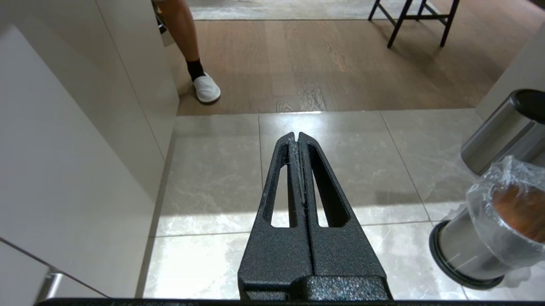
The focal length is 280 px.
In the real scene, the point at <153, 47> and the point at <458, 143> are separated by 1350 millimetres, point to point.
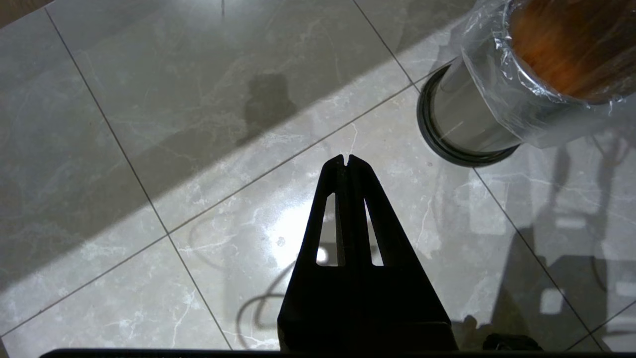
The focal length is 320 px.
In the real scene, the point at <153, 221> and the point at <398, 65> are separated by 620 millimetres, point to point.
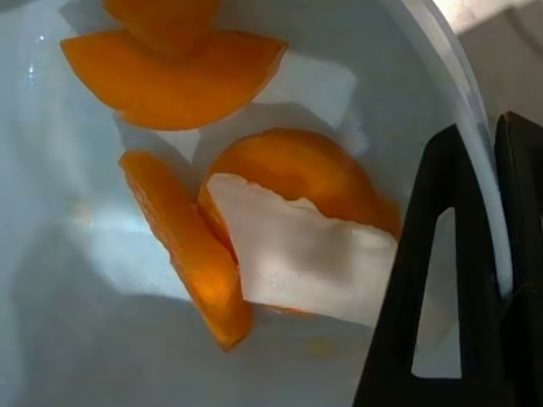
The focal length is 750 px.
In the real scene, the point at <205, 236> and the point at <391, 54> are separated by 47 millimetres, point to point.
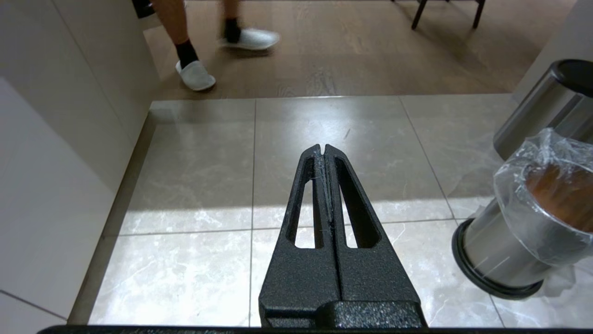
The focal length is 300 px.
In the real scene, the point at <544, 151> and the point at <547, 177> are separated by 69 millimetres, point to point.
